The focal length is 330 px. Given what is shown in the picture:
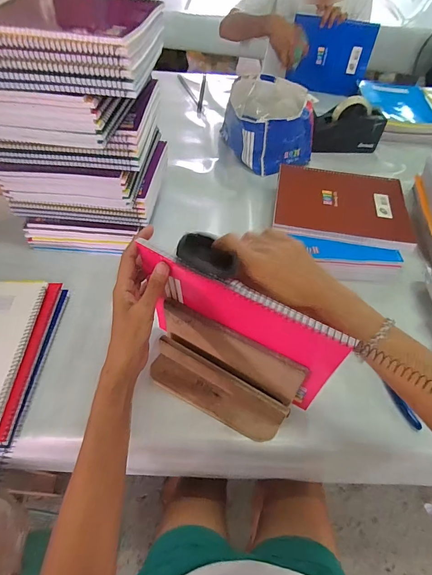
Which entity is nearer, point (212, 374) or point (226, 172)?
point (212, 374)

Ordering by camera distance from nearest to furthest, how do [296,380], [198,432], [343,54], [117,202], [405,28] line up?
1. [296,380]
2. [198,432]
3. [117,202]
4. [343,54]
5. [405,28]

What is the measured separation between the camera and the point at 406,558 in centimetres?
99.8

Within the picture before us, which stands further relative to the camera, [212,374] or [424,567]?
[424,567]

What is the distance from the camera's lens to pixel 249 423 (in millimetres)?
445

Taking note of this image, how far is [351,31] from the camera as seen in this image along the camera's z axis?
922 millimetres

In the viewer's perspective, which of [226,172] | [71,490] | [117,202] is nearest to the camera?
[71,490]

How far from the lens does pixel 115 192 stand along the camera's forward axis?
544 millimetres

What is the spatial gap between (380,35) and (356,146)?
1.263 m

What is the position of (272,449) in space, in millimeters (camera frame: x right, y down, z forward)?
(79, 226, 461)

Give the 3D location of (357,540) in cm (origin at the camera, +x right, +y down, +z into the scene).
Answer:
(42.7, 76.3, 99.6)

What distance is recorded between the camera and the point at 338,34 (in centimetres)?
93.0

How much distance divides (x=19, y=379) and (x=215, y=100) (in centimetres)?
92.5

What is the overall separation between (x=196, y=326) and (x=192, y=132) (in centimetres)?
65.9

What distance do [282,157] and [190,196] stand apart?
0.232 metres

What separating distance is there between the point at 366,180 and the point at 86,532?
0.719 meters

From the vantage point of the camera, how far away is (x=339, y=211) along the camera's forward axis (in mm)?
625

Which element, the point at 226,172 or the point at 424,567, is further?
the point at 424,567

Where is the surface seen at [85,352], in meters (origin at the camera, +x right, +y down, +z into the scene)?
(-0.203, 0.103, 0.524)

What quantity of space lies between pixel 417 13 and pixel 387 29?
167mm

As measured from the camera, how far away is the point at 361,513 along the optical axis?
102.5 centimetres

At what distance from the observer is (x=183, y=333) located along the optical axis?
0.463 meters

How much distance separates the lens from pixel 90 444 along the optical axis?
0.335m
